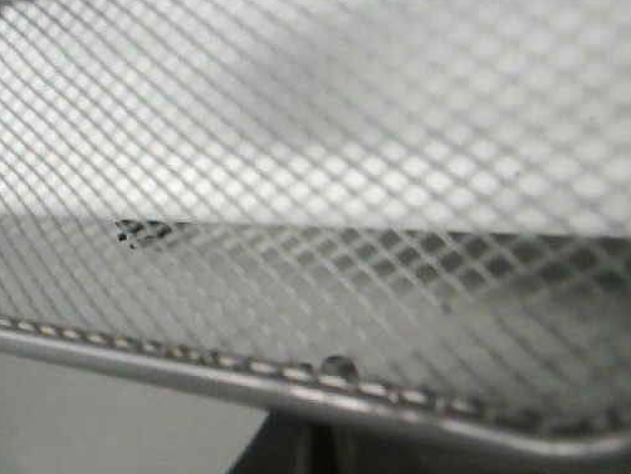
**Given 0.4m, is the point at <538, 400> nearer the camera than that?
A) No
B) Yes**
B

**Given 0.4m, is the point at <301, 303> nearer the camera than that?
A) Yes
B) No**
A

**Given 0.12m, is the point at <614, 182> nearer the camera than that?
A) Yes
B) No**
B

**Given 0.5m, is the point at <235, 49> nearer the camera than that?
A) No
B) Yes**
B

**Given 0.4m, is the point at <503, 37> nearer the camera than that?
A) Yes
B) No**
A

